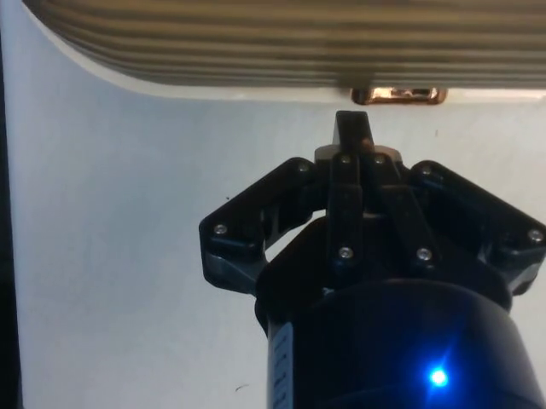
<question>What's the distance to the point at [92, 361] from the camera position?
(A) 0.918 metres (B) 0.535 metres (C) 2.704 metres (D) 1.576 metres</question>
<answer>B</answer>
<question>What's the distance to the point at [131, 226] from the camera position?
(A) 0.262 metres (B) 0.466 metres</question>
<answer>B</answer>
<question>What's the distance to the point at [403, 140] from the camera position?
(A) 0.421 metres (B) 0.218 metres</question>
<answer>A</answer>
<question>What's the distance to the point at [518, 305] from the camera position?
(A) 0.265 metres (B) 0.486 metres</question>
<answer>B</answer>
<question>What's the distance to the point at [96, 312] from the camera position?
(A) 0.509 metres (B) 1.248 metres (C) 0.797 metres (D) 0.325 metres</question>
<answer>A</answer>
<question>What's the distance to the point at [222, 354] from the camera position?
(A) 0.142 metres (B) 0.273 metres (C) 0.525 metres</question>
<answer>C</answer>
